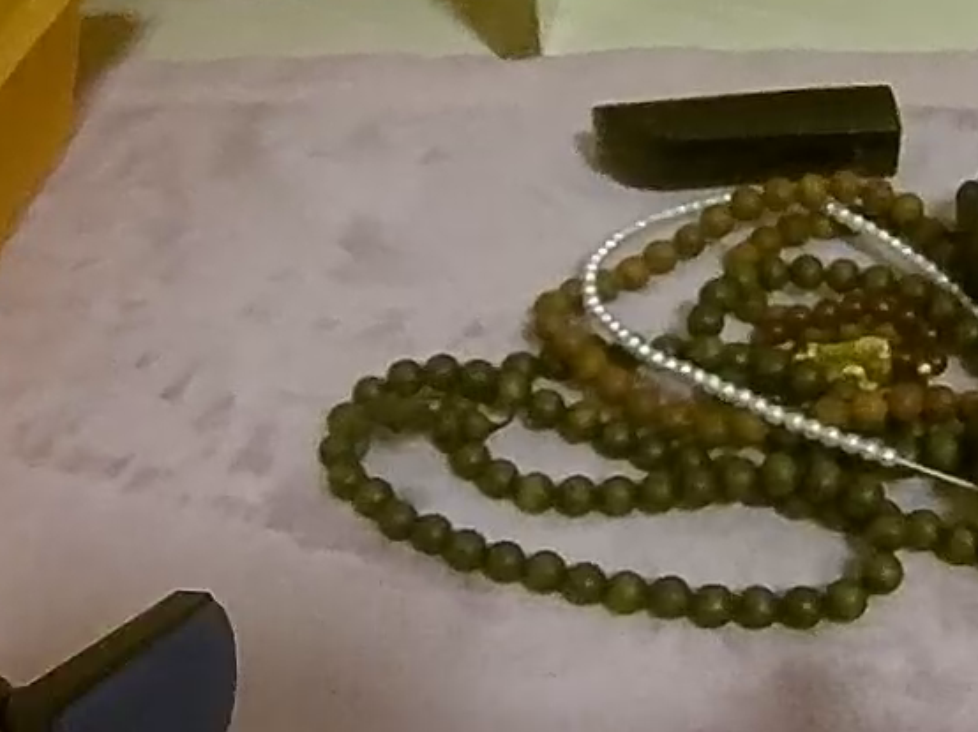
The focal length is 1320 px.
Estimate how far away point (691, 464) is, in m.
0.26
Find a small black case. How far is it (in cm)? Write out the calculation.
Pixel: (754, 133)
Opposite edges: (595, 149), (899, 127)
Size in pixels = sqrt((899 - 595)^2 + (149 - 127)^2) = 305 px
True size ≈ 7.6 cm
Distance = focal length * true size / size in pixels = 1320 * 7.6 / 305 = 32.9 cm
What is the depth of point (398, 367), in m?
0.28
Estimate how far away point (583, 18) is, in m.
0.40
